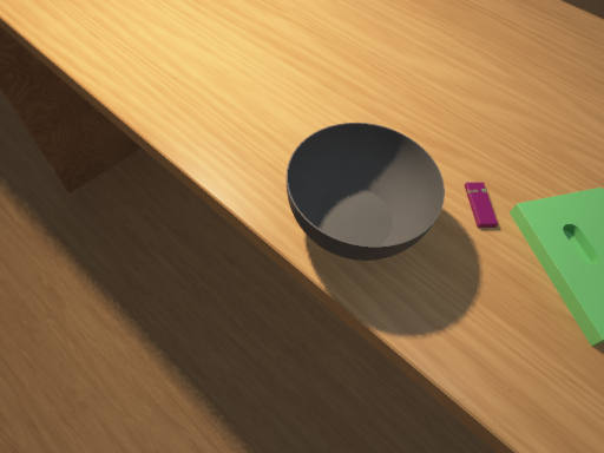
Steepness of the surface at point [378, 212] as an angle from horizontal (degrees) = 0
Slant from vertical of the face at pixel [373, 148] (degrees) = 18
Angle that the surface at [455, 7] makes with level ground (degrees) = 0
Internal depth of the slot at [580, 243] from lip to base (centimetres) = 1.2
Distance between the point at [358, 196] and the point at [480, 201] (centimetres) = 13.8
